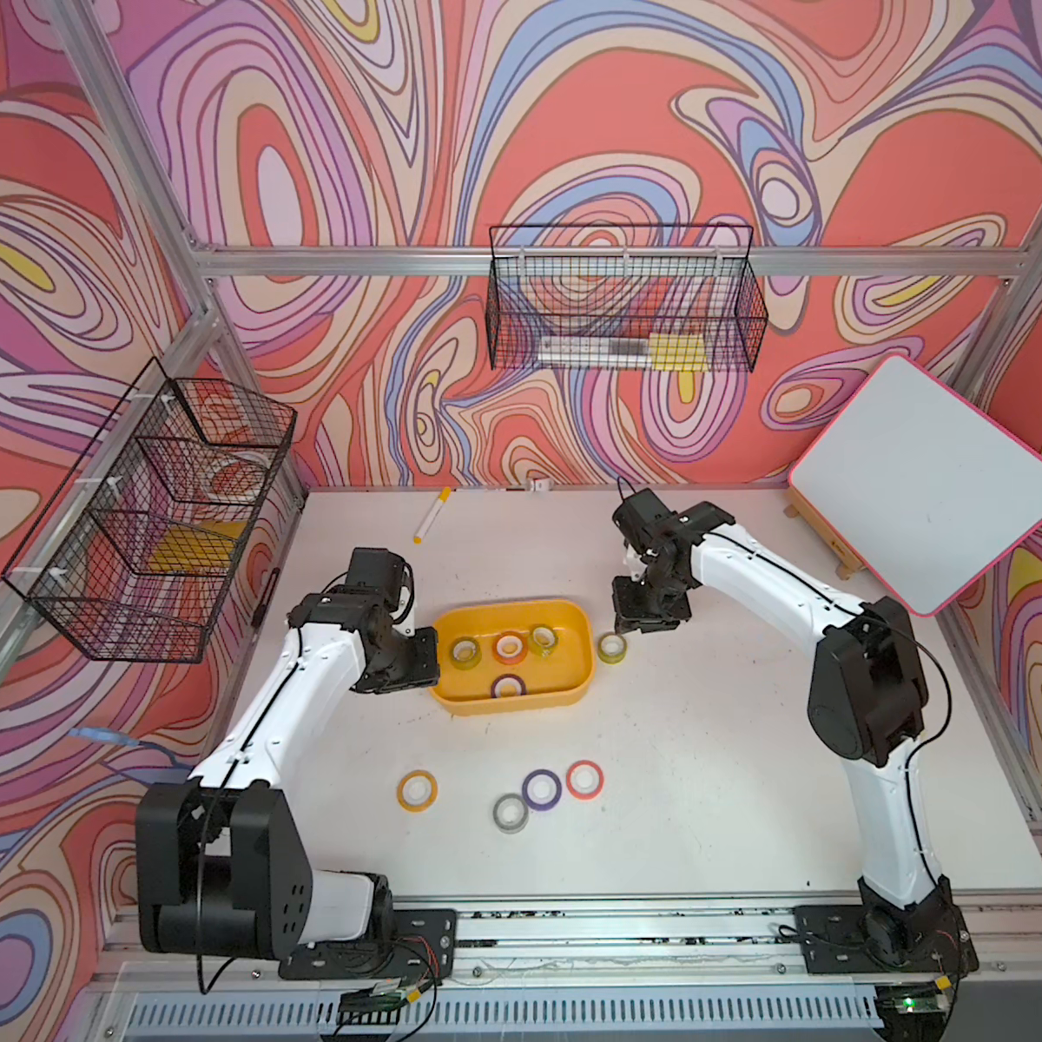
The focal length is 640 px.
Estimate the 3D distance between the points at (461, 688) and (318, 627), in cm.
41.7
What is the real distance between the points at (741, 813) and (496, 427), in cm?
74.7
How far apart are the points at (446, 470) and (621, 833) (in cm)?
72.4
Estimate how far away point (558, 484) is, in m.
1.262
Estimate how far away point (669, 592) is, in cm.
78.8
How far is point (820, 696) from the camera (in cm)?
56.9
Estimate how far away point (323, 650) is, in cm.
55.4
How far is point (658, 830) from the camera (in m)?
0.837
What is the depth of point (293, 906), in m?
0.448
